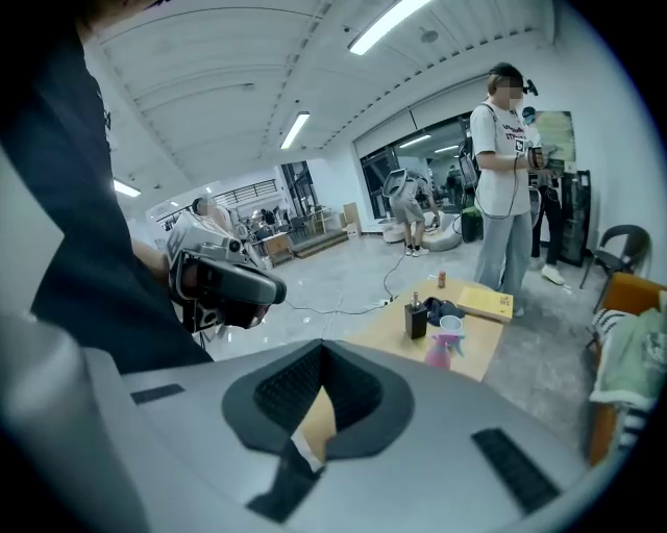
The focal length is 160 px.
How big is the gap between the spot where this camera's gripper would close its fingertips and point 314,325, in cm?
148.2

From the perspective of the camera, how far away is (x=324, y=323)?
1475 millimetres

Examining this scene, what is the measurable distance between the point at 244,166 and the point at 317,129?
1.89 m

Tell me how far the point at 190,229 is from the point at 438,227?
2.99 metres

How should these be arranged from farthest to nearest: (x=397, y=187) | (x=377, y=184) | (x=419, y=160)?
(x=377, y=184), (x=419, y=160), (x=397, y=187)

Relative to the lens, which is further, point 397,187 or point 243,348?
point 397,187

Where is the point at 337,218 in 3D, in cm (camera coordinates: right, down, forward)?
(32.4, -149.9, 482.6)

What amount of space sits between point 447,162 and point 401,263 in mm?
2216

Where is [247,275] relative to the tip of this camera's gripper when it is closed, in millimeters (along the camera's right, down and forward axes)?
(-67, -44, 31)

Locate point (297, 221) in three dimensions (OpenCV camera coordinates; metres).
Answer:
(-0.889, -1.348, 4.630)

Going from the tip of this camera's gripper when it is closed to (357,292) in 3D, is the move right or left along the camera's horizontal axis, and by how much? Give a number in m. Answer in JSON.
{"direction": "right", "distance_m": 0.374}

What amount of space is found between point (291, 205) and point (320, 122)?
248.7 cm

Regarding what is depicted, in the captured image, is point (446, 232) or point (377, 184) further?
point (377, 184)

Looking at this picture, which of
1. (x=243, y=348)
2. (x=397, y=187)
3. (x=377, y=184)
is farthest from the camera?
(x=377, y=184)

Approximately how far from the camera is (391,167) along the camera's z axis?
3065 mm

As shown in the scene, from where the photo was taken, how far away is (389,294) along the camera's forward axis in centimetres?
160.3

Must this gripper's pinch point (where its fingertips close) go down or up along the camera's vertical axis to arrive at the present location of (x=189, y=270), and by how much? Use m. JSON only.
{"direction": "up", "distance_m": 0.048}

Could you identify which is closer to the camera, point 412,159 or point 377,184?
point 412,159

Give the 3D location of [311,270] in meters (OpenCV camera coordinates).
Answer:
(-0.301, 0.088, 2.976)

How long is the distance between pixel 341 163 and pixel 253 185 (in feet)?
8.73

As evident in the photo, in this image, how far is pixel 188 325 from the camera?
153 mm

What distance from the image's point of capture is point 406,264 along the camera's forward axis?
81.55 inches

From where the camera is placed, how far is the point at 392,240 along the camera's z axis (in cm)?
313.0

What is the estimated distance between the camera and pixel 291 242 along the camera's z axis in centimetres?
422.8

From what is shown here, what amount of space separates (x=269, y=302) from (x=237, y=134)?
338.7 cm

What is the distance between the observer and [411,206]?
1.94m

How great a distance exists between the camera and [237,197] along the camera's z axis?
4.22m
